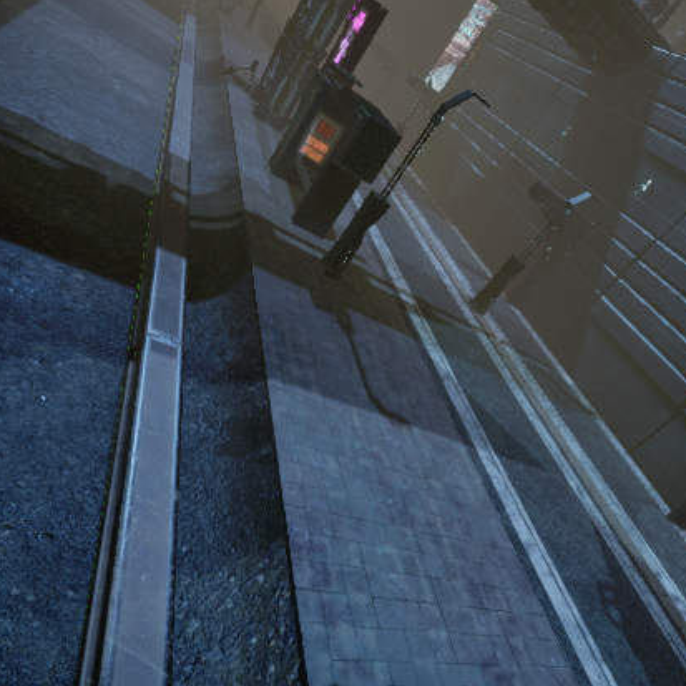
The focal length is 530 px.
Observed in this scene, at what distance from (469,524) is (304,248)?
886 cm

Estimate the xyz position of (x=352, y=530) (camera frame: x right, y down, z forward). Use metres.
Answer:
(0.16, 2.80, 7.76)

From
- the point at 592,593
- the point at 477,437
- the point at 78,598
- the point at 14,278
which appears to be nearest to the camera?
the point at 78,598

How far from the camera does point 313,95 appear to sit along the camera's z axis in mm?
17607

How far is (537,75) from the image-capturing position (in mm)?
30181

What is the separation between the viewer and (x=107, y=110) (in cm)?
1735

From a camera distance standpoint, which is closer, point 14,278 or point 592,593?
point 14,278

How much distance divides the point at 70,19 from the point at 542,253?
871 inches

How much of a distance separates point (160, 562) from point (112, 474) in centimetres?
175

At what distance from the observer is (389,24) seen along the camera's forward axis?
52841 millimetres

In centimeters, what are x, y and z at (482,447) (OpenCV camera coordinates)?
(329, 247, 1219)

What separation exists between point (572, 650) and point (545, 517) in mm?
3250

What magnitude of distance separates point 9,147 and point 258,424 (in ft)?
29.9

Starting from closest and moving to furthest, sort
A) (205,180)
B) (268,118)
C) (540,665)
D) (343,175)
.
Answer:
(540,665)
(343,175)
(205,180)
(268,118)

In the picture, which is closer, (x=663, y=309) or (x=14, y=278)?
(x=14, y=278)

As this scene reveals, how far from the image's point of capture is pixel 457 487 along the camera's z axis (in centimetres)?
1028

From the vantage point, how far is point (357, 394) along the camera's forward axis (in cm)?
1080

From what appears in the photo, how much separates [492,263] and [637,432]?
12483mm

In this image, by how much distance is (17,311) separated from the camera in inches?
350

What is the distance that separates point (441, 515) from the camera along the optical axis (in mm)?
9270

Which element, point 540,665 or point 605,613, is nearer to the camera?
point 540,665

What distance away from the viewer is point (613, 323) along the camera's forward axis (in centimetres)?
2056

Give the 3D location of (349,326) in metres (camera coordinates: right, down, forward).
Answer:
(0.19, -0.38, 13.00)
